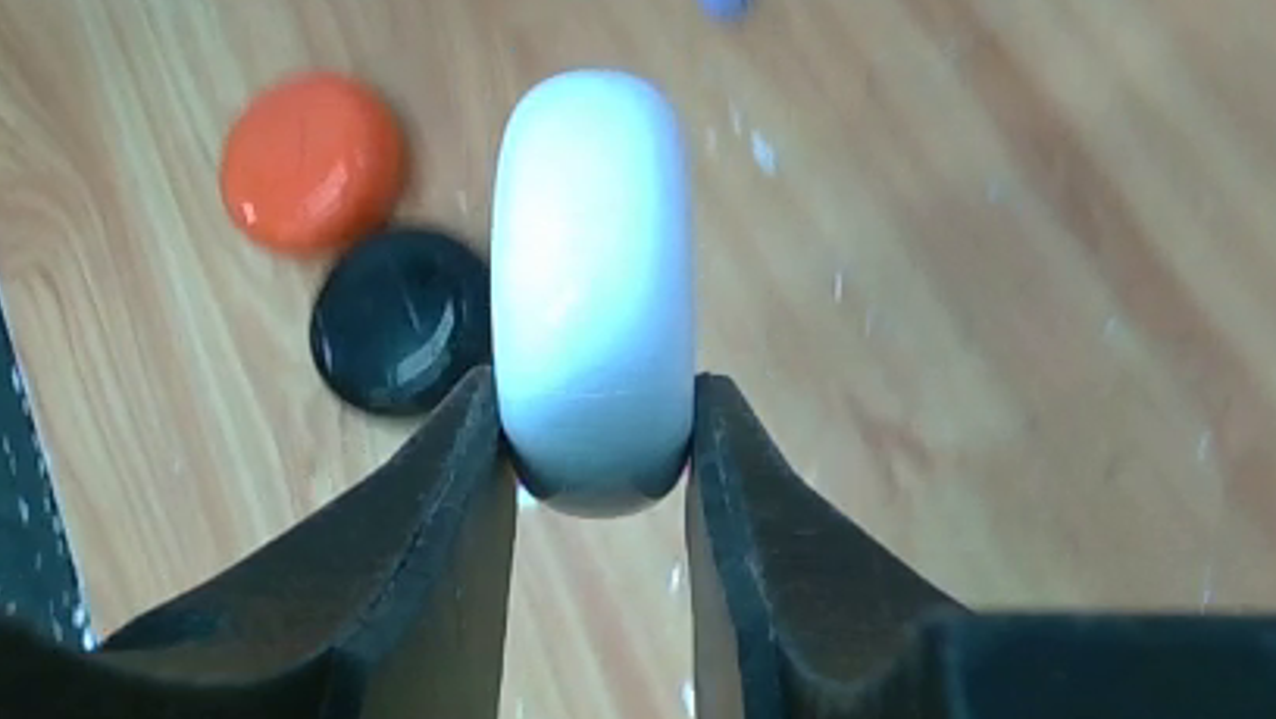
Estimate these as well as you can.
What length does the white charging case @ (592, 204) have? 4.7 cm
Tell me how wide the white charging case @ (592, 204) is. 2.1 cm
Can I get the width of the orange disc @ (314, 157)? 4.9 cm
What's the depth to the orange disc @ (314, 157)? 30.6 cm
